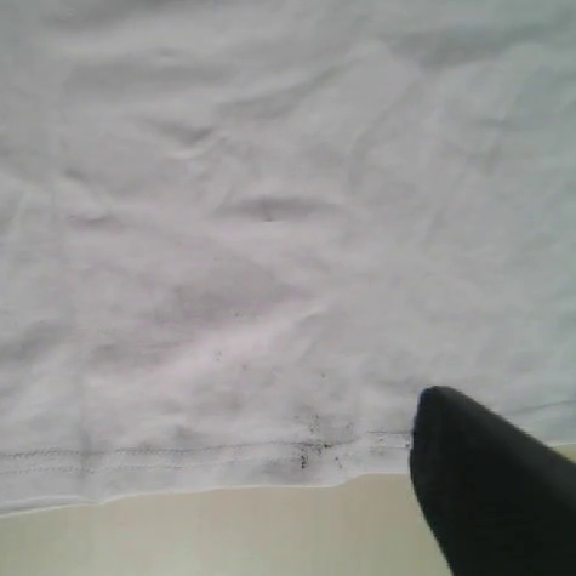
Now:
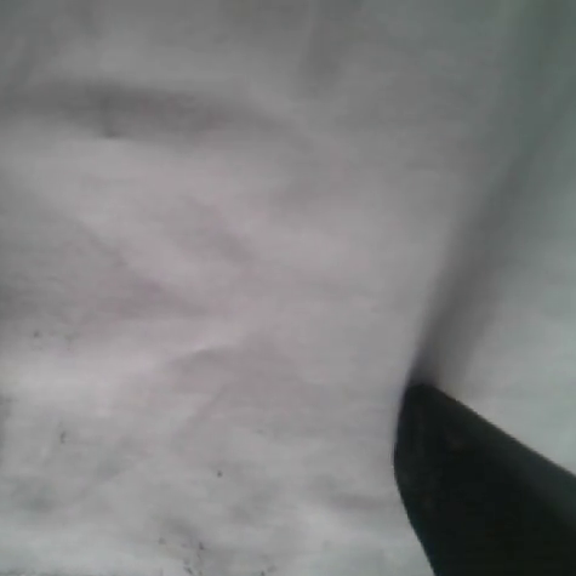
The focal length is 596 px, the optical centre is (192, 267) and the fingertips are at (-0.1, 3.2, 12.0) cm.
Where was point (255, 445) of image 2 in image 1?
[339, 358]
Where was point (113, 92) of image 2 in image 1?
[270, 201]
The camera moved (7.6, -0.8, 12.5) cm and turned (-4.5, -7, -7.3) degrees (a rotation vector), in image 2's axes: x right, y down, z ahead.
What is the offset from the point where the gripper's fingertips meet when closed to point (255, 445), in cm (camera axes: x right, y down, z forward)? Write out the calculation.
Same point in image 1: (339, 358)
Lens distortion: small
With the camera's turn undone = (339, 358) rotated by (4.5, 7, 7.3) degrees = (407, 336)
Shift in x = 407 - 255 = 152 px
Pixels from centre = 407 - 192 = 215 px
Depth = (focal length * move right - pixels from centre * move ahead) / shift = (596 * 7.6 - 215 * 12.5) / 152 = (4529.6 - 2687.5) / 152 = 1842.1 / 152 = 12.1 cm
Right of the camera = (x - centre x) * depth / focal length = (255 - 192) * 12.1 / 596 = 1.3 cm
Down from the camera = (y - centre y) * depth / focal length = (445 - 267) * 12.1 / 596 = 3.6 cm
Offset = (right, down, depth) - fingertips = (1.3, 3.6, 12.1) - (-0.1, 3.2, 12.0) = (1.4, 0.4, 0.1) cm
Would the fingertips close on that exact spot? yes
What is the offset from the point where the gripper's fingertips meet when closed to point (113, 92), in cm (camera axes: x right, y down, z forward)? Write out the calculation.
Same point in image 1: (270, 201)
Lens distortion: small
With the camera's turn undone = (270, 201) rotated by (4.5, 7, 7.3) degrees = (358, 167)
Shift in x = 358 - 113 = 245 px
Pixels from centre = 358 - 192 = 166 px
Depth = (focal length * move right - pixels from centre * move ahead) / shift = (596 * 7.6 - 166 * 12.5) / 245 = (4529.6 - 2075) / 245 = 2454.6 / 245 = 10.0 cm
Right of the camera = (x - centre x) * depth / focal length = (113 - 192) * 10.0 / 596 = -1.3 cm
Down from the camera = (y - centre y) * depth / focal length = (92 - 267) * 10.0 / 596 = -2.9 cm
Offset = (right, down, depth) - fingertips = (-1.3, -2.9, 10.0) - (-0.1, 3.2, 12.0) = (-1.2, -6.1, -2.0) cm
Would the fingertips close on that exact spot? no
